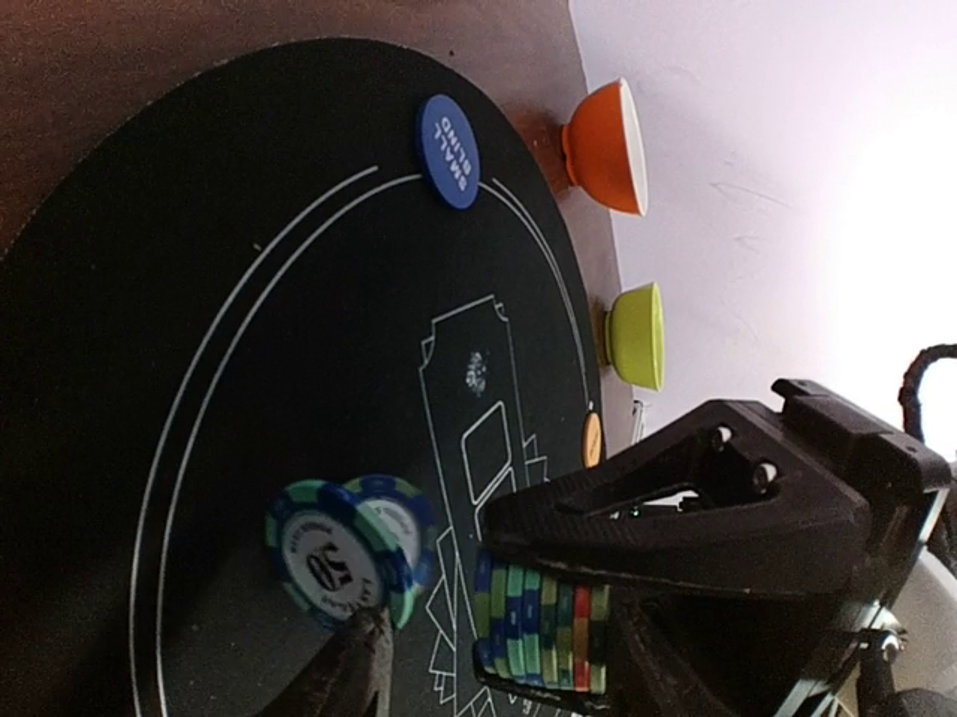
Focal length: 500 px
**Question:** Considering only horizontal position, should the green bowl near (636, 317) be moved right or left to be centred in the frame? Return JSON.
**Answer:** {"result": "left"}

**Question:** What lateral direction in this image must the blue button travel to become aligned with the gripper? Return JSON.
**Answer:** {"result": "right"}

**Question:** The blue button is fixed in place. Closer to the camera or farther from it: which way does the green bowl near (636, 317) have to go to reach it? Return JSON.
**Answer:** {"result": "closer"}

